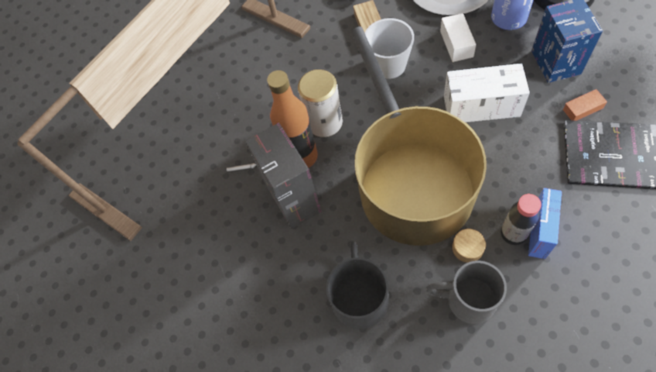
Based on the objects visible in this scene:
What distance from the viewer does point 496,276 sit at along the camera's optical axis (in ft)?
2.648

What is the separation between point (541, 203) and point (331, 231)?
1.114ft

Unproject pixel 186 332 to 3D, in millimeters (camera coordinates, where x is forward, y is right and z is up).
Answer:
(887, -229, -237)

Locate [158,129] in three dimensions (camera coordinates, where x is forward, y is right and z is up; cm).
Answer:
(106.6, -33.0, 10.9)

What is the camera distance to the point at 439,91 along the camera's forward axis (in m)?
1.035

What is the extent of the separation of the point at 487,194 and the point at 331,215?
0.881 feet

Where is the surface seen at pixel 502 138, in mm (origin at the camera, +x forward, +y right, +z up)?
(978, 311, 85)

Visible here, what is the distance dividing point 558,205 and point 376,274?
298 millimetres

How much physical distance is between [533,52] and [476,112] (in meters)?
0.191

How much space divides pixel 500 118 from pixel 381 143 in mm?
230

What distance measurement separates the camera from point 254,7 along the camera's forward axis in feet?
3.812

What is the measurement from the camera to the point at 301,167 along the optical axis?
811mm

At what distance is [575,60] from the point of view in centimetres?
97.2

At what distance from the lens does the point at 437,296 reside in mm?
845

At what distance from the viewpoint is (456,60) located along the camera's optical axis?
1.060 m

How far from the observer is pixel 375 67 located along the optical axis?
914 mm

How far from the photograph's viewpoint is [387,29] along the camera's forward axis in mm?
1039

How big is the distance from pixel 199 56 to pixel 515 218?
2.313ft
